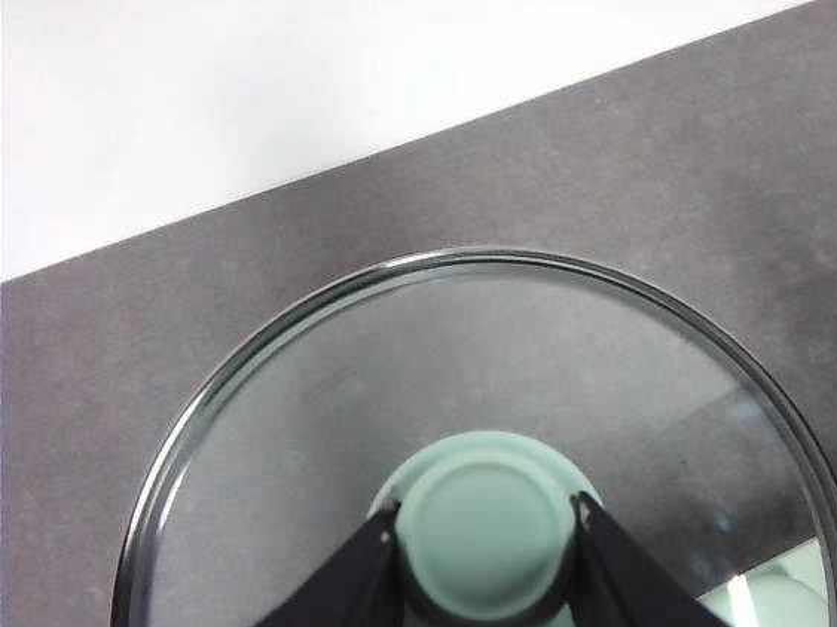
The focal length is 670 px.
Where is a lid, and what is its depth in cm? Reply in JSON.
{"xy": [602, 379], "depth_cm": 42.5}
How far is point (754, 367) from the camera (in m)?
0.170
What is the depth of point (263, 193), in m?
0.500
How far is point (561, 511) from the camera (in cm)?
10.7
